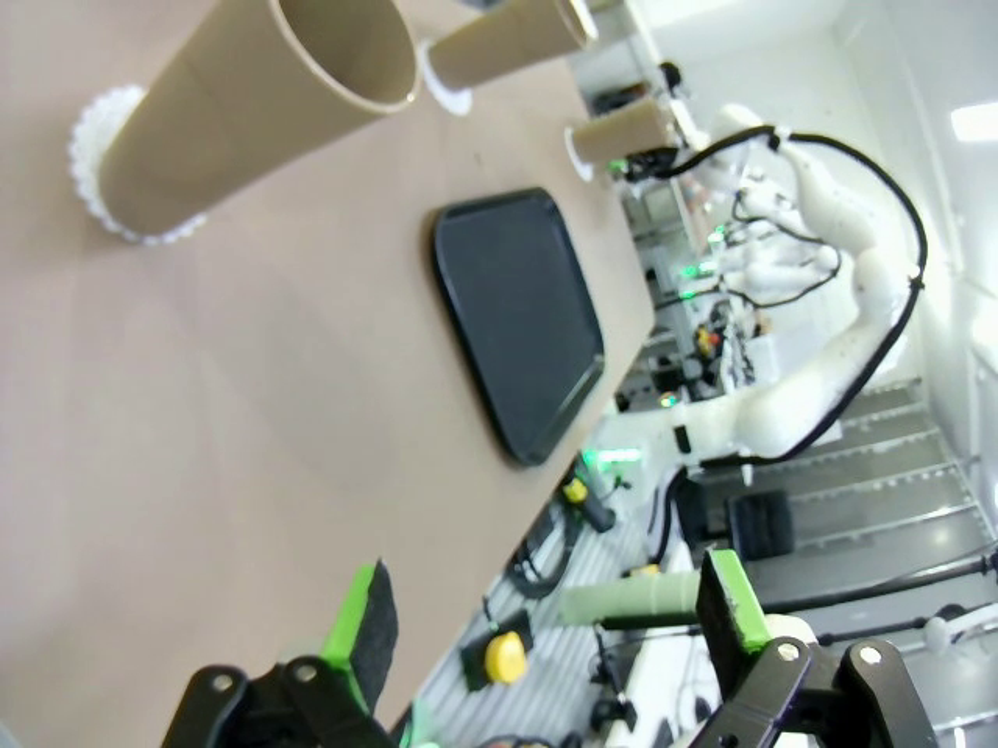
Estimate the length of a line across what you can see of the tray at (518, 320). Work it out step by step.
True size ≈ 26.4 cm
Edge pixels: (483, 199), (563, 432)
Apparent size = √((563 − 483)² + (432 − 199)²) = 246 px
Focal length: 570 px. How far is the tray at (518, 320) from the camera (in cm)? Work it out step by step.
Distance = focal length × true size / apparent size = 570 × 26.4 / 246 = 61.2 cm
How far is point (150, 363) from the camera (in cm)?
24.8
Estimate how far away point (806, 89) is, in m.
3.839
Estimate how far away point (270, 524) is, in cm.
29.3
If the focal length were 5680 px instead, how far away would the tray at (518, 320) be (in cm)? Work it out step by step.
Distance = focal length × true size / apparent size = 5680 × 26.4 / 246 = 609.6 cm
